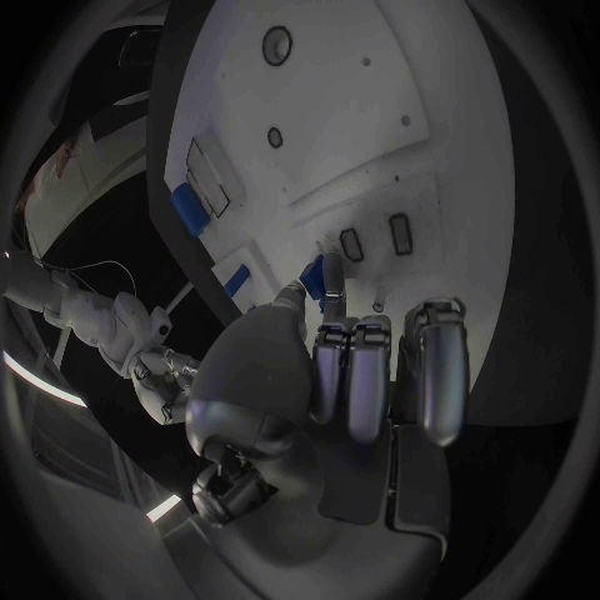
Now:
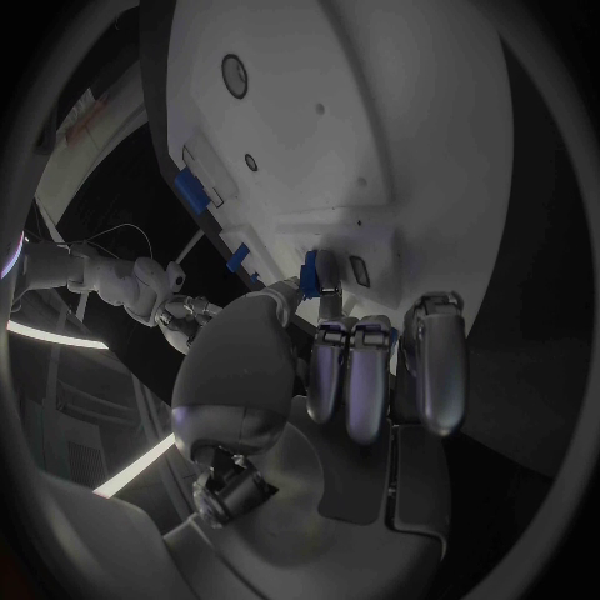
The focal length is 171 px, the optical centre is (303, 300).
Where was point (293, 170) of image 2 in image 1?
[329, 128]
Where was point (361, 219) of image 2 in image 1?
[399, 173]
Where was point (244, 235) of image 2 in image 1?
[246, 252]
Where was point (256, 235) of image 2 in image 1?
[259, 251]
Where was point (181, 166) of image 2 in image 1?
[176, 190]
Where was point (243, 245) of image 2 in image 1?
[242, 267]
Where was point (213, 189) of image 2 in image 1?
[218, 188]
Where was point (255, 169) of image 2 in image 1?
[279, 144]
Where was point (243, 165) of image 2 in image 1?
[260, 151]
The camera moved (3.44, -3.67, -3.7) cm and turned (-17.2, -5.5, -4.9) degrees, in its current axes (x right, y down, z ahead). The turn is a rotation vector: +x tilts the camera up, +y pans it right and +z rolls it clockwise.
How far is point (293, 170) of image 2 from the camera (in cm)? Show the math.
In image 1: (329, 128)
Lens distortion: too large to triangulate
Depth ≈ 8.7 cm
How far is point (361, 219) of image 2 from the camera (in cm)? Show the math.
In image 1: (399, 173)
Lens distortion: too large to triangulate
Depth ≈ 9.1 cm
